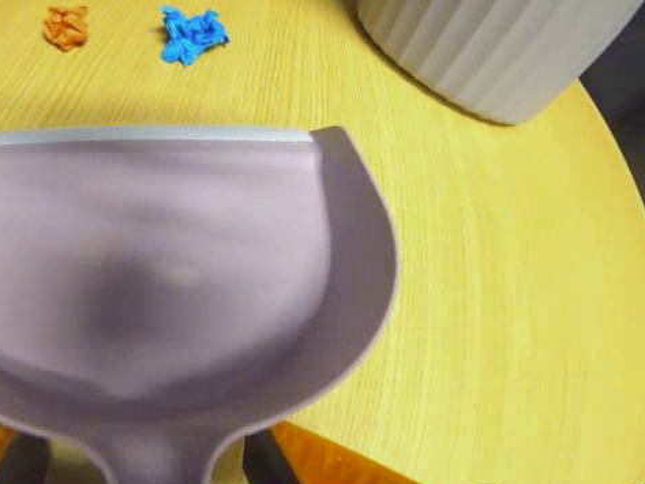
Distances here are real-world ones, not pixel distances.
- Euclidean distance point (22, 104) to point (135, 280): 13 cm
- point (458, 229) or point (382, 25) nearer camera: Point (458, 229)
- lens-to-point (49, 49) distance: 20 cm
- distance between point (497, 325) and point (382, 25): 23 cm
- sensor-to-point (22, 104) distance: 18 cm
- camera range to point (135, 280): 15 cm
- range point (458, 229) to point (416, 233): 3 cm
